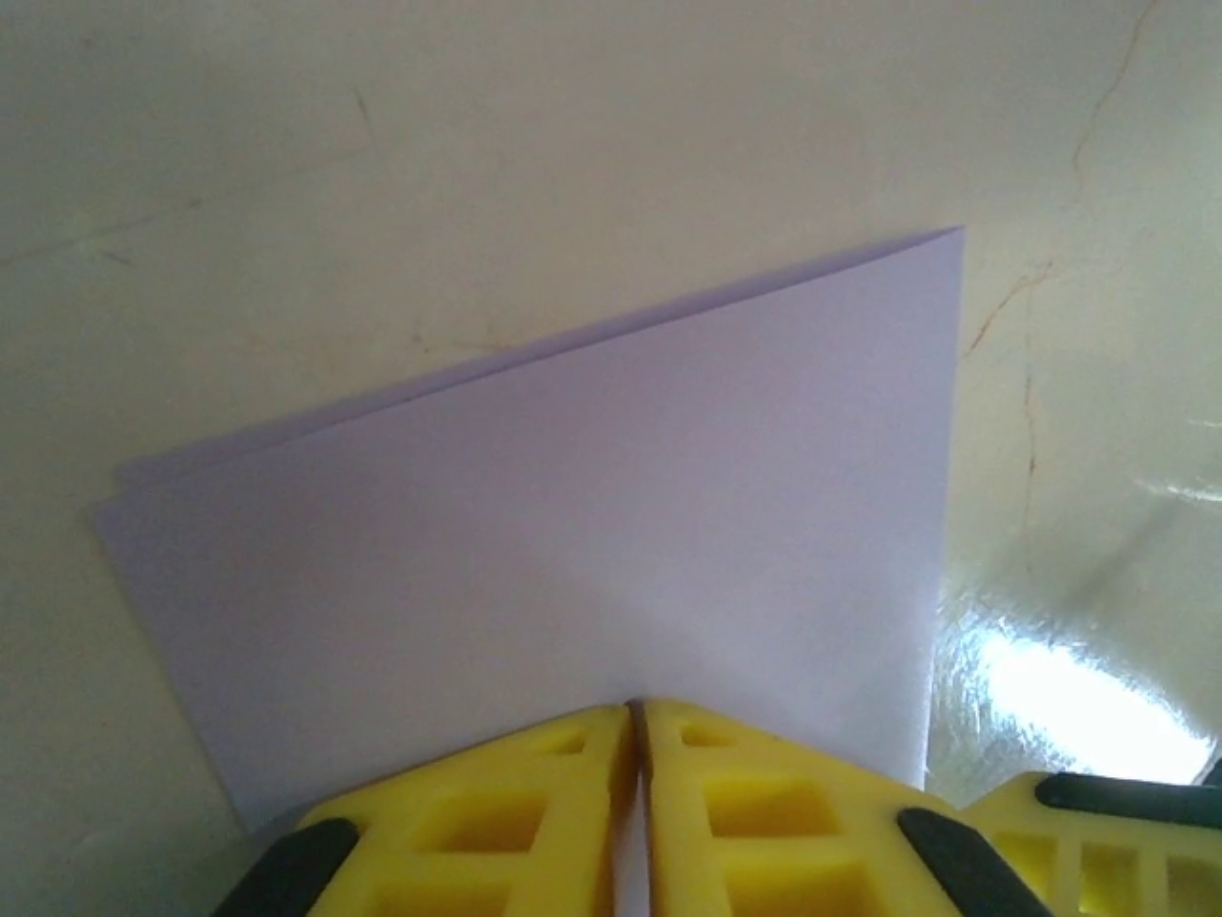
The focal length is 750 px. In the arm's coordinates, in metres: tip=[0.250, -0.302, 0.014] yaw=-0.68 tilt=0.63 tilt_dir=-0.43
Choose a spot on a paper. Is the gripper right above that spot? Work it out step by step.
Paper: at (690, 507)
Going straight down, the gripper lands at: (624, 737)
Error right in the image ~ 0.009 m
Error up in the image ~ 0.029 m
Image right, in the arm's axes = (cos(yaw), sin(yaw)) = (cos(-0.68), sin(-0.68)) = (0.778, -0.629)
Image up, in the arm's axes = (-sin(yaw), cos(yaw)) = (0.629, 0.778)
Move = error right * image right + error up * image up = 0.009 * (0.778, -0.629) + 0.029 * (0.629, 0.778) = (0.025, 0.017) m
Target = tip + move = (0.250, -0.302) + (0.025, 0.017) = (0.275, -0.285) m
Length of the move = sqrt(0.025**2 + 0.017**2) = 0.030 m
Lined up (within 0.02 m)? 0.030 >= 0.02, so no
